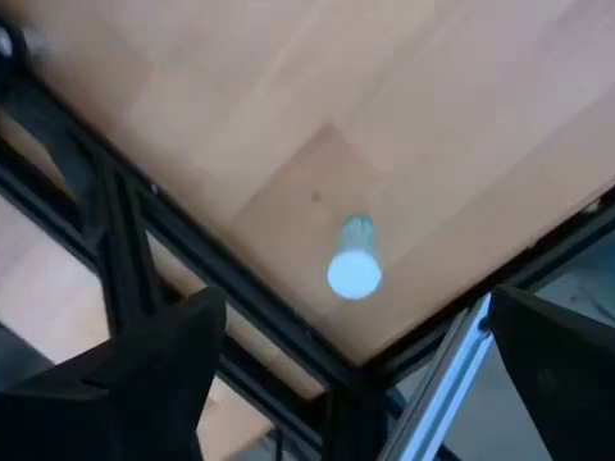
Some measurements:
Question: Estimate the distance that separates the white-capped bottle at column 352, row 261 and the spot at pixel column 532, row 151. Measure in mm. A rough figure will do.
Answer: Approx. 125 millimetres.

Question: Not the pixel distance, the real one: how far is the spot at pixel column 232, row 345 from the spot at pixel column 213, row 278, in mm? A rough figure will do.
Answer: Approx. 59 millimetres.

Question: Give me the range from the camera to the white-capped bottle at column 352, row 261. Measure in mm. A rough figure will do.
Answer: Approx. 207 millimetres.

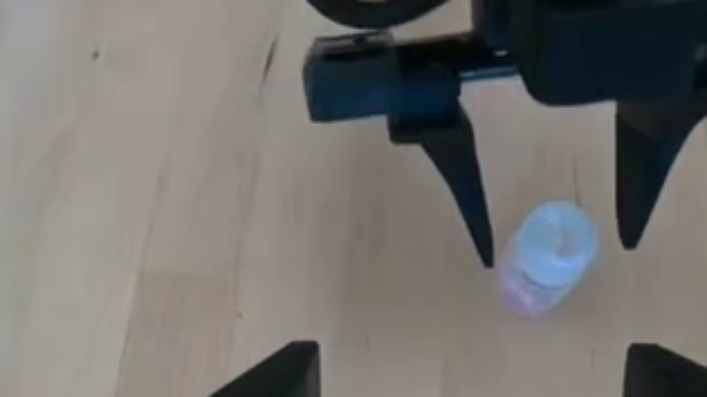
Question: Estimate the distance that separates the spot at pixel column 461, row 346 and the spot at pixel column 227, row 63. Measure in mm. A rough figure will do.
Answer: Approx. 192 millimetres.

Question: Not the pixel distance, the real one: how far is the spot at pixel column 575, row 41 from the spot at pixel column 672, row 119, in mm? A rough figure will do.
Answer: Approx. 91 millimetres.

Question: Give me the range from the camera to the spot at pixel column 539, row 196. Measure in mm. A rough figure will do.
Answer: Approx. 366 millimetres.

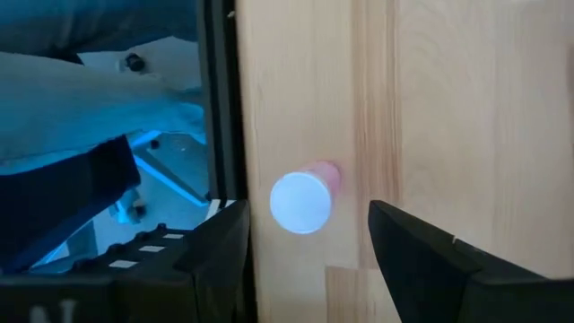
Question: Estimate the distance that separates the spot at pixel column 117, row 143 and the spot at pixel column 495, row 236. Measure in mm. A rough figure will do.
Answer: Approx. 680 millimetres.

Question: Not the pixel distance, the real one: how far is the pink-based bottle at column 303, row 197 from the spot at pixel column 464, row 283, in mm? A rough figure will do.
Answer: Approx. 68 millimetres.

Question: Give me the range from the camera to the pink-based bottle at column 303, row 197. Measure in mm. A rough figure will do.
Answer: Approx. 121 millimetres.

